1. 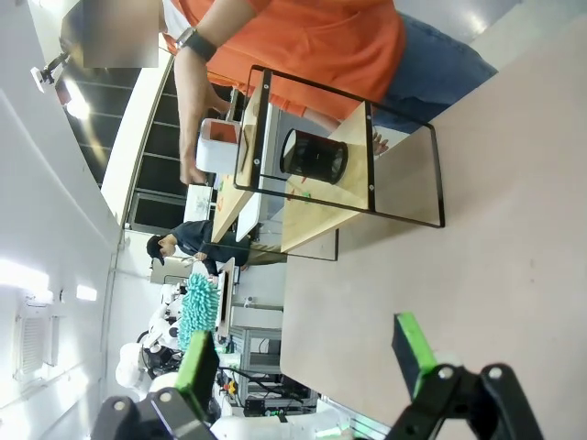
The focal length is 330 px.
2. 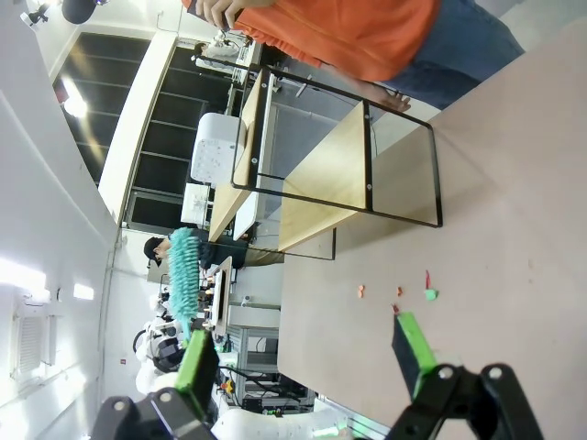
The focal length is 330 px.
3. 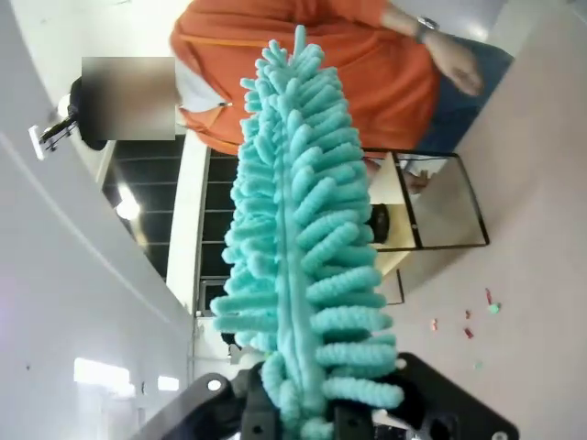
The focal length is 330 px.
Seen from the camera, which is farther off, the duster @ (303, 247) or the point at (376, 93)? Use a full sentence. Between the duster @ (303, 247) and the point at (376, 93), the one lying at greater depth is the point at (376, 93).
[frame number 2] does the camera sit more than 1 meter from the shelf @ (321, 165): No.
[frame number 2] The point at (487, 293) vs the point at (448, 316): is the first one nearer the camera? Yes.
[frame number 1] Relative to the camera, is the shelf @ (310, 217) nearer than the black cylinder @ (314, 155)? No.
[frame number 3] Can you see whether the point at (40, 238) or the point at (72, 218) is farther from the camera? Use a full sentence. Given the point at (40, 238) and the point at (72, 218), the farther one from the lens is the point at (72, 218).
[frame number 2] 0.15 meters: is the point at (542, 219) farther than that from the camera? Yes.
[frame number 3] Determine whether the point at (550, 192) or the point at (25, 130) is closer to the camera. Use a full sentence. Looking at the point at (550, 192) and the point at (25, 130), what sits nearer the lens is the point at (550, 192).
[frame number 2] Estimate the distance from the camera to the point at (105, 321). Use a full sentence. The camera is separated from the point at (105, 321) by 4.74 meters.
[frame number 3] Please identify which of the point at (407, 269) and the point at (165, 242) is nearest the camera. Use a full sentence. Of the point at (407, 269) and the point at (165, 242), nearest the camera position is the point at (407, 269).
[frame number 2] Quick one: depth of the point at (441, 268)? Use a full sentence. The scene depth at the point at (441, 268) is 0.51 meters.
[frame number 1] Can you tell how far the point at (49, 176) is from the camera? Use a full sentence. The z-distance from the camera to the point at (49, 176) is 2.38 meters.
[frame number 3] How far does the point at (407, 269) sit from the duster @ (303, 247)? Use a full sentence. The straight-line distance between the duster @ (303, 247) and the point at (407, 269) is 0.81 meters.
